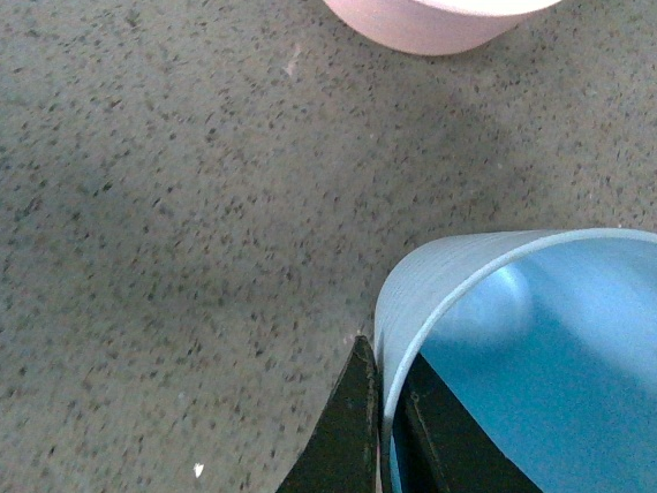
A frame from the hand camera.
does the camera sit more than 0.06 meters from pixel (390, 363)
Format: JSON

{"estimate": true}

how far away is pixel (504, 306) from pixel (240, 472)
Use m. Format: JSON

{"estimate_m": 0.103}

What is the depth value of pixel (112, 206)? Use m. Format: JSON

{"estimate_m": 0.153}

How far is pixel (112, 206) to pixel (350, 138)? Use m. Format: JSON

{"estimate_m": 0.085}

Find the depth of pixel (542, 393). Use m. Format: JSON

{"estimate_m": 0.135}

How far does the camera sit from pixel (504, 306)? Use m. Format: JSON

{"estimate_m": 0.157}

